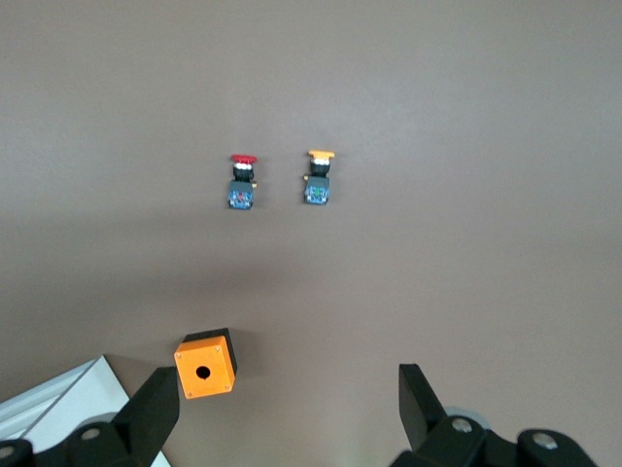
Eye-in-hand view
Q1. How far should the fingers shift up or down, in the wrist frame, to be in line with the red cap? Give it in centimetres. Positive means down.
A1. -12.6

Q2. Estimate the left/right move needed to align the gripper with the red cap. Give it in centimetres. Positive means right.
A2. -9.0

